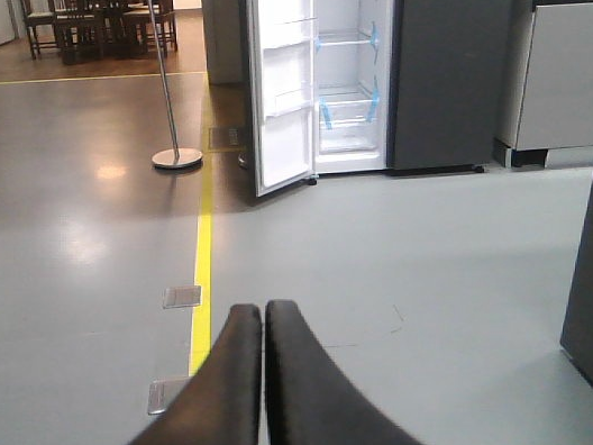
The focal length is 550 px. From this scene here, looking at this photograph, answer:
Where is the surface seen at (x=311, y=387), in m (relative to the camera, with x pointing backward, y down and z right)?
(-0.083, 0.024, 0.002)

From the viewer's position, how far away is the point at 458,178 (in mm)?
2573

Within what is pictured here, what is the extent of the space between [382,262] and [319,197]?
596 millimetres

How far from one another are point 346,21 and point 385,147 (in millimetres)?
690

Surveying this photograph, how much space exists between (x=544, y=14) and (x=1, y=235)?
2396 mm

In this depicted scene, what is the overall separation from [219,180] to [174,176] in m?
0.239

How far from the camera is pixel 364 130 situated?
2.621 meters

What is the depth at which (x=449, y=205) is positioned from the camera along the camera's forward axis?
91.28 inches

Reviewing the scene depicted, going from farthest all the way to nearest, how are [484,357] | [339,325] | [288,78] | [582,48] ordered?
[582,48] → [288,78] → [339,325] → [484,357]

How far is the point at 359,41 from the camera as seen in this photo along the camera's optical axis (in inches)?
106.92

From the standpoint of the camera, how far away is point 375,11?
2.482m

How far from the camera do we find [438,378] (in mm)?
1420

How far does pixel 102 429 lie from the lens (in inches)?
50.53

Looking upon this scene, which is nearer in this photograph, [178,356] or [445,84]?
[178,356]

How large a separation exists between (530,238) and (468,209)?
0.289 metres

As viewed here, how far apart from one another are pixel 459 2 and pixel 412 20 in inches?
7.81

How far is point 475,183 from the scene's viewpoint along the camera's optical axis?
251.5 centimetres

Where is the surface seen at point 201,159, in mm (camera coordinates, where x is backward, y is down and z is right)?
(-2892, -335, -501)

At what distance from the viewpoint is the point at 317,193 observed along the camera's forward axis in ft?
8.042

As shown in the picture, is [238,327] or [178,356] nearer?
[238,327]

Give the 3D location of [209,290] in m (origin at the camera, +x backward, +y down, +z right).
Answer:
(-1.789, 0.220, -0.282)

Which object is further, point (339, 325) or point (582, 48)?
point (582, 48)

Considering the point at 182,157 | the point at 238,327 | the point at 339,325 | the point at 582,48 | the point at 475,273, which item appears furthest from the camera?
the point at 182,157
